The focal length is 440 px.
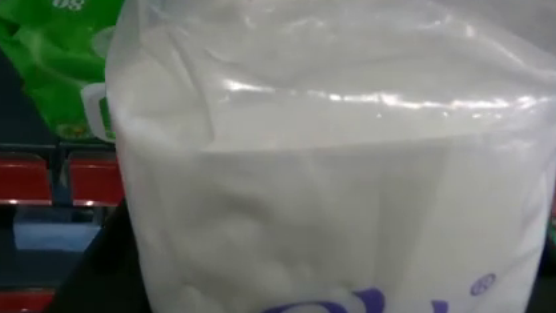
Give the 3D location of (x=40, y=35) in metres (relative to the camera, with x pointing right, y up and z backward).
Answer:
(-0.124, 0.063, -0.225)

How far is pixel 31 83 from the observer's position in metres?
0.244

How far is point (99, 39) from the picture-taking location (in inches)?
9.29

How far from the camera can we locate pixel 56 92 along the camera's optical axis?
0.818 ft

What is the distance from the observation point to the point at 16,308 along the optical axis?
64.5 cm

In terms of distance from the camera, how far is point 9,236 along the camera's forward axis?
654 mm

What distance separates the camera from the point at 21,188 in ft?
1.037

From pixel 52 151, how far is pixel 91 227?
38.1 cm

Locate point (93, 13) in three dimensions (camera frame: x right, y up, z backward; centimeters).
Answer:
(-10.4, 8.0, -24.4)

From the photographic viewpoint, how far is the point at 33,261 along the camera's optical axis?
25.60 inches

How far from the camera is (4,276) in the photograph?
0.633 m

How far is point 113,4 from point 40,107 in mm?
77

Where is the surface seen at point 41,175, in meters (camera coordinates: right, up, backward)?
(-0.170, -0.014, -0.312)

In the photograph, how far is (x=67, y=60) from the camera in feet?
0.755
